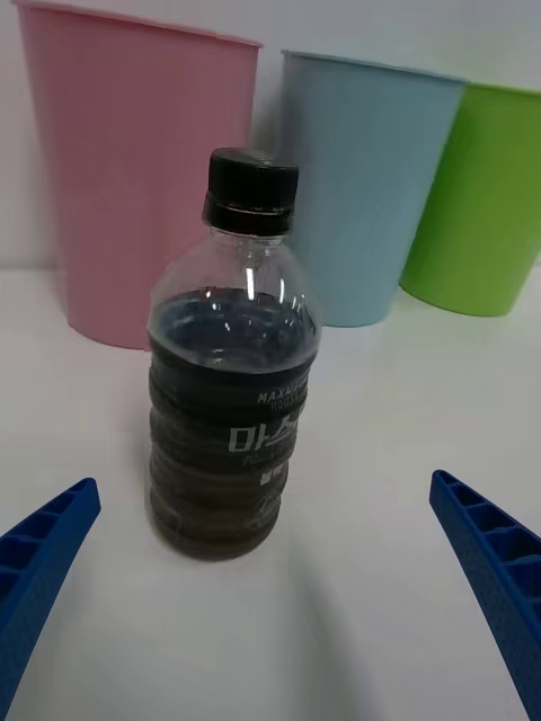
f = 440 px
### need distance point (73, 277) to point (92, 144)
I need it in centimeters.
10.5

### What's the camera depth reading for point (493, 357), in centimeters?
43.5

### Checking: how far is point (378, 495) from my camera right now, in centimeters?
26.7

### What's the distance from my viewpoint to point (123, 653), in centimeters?
17.8

### I'm wondering how far point (493, 357) is from point (352, 403). I need it in centimeters.
18.5

### Which is farther from the spot the photo was taken from, point (183, 415) or point (73, 277)?
point (73, 277)

### What distance is there between point (123, 653) and point (183, 415), in centimeters?
10.3

